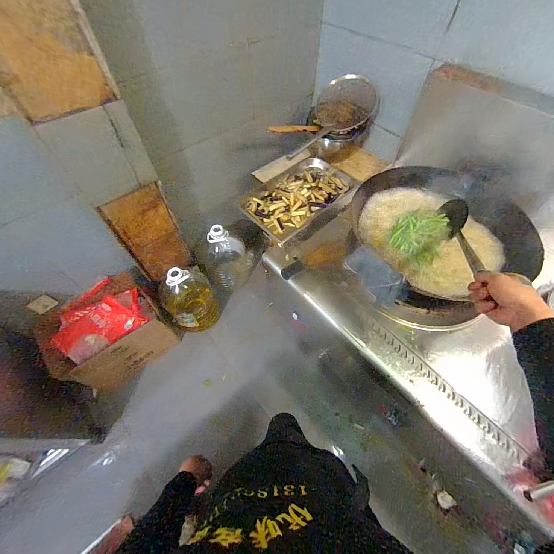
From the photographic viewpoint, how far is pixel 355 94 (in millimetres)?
1193

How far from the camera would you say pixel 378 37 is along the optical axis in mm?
1136

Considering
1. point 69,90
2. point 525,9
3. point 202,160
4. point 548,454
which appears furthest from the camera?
point 202,160

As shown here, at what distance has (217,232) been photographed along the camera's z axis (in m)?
1.455

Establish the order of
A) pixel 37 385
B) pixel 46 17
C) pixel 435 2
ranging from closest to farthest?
pixel 46 17 < pixel 435 2 < pixel 37 385

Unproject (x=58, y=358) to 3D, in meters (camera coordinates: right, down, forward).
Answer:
(-0.992, 0.372, 1.168)

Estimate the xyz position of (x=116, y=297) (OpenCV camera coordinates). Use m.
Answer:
(-0.866, 0.109, 1.384)

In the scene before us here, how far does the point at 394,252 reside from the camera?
0.820 metres

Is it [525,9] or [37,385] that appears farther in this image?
[37,385]

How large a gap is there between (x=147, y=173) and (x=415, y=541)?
1.624m

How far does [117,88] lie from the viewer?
0.817 m

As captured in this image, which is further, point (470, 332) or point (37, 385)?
point (37, 385)

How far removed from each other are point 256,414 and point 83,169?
142.2cm

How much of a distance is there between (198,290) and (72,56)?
1.118 metres

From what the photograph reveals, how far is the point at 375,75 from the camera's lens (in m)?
1.228

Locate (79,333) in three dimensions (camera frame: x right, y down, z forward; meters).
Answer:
(-0.979, 0.281, 1.275)

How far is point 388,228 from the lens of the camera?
0.853 metres

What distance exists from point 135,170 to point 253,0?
0.851m

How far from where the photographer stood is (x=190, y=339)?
1.615 metres

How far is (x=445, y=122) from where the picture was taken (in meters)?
0.989

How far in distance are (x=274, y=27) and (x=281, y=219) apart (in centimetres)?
88.0

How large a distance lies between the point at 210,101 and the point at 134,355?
1376mm

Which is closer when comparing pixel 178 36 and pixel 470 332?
pixel 470 332
